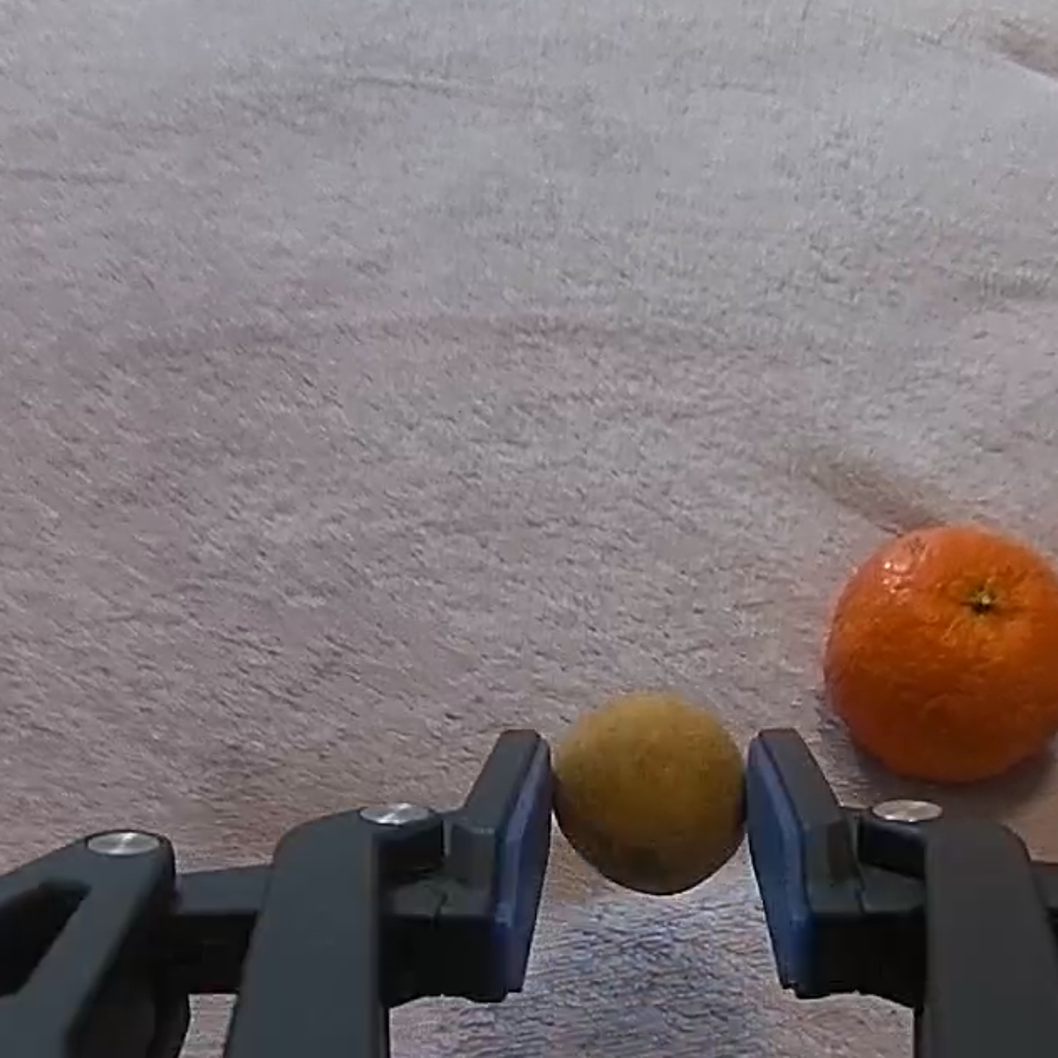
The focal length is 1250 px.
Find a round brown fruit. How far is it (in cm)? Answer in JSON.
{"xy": [653, 792], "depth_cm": 15.1}
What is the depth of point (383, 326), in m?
0.288
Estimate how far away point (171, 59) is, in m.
0.367
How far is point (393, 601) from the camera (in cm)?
23.6
